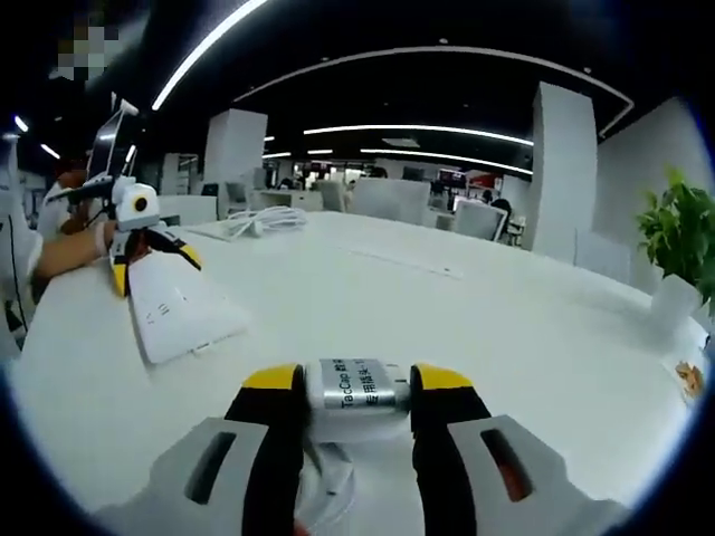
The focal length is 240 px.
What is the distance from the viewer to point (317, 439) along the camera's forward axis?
3.77 inches

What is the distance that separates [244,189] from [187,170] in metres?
2.792

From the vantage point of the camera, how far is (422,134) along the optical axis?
4.496 m

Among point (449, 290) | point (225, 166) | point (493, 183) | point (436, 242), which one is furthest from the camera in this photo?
point (493, 183)

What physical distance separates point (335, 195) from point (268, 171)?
2637 millimetres

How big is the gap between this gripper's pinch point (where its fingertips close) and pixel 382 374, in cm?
1.6

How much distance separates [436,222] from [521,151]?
3728 millimetres

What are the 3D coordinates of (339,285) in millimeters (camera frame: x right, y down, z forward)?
(-24, 25, 311)

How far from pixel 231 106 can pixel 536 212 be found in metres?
5.618

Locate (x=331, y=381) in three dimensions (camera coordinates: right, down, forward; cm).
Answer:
(-1.2, 5.5, 10.3)

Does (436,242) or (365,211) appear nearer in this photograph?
(436,242)

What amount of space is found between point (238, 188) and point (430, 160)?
3.995 metres

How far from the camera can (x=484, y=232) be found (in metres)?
1.721

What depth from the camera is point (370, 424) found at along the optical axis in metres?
0.097

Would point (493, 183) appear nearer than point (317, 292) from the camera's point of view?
No

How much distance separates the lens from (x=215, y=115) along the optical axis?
3.790m

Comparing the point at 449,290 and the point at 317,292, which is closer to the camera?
the point at 317,292

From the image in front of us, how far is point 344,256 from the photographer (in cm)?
44.7

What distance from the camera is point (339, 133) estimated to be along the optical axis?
15.579 feet

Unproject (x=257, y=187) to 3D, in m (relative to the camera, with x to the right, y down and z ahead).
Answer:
(-1.724, -1.380, 3.681)

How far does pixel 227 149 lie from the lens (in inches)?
149.64

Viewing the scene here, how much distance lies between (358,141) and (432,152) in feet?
5.605

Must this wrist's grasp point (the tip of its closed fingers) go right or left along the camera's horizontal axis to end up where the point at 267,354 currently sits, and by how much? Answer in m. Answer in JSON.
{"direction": "left", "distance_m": 0.081}

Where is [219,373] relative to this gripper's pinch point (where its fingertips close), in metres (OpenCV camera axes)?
(-0.109, 0.021, 0.007)

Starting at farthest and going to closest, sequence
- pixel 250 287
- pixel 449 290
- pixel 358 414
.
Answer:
1. pixel 449 290
2. pixel 250 287
3. pixel 358 414

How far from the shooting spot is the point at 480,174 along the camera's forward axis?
448.2 centimetres

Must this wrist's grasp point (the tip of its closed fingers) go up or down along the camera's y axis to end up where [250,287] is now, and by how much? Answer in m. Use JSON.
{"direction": "up", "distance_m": 0.029}
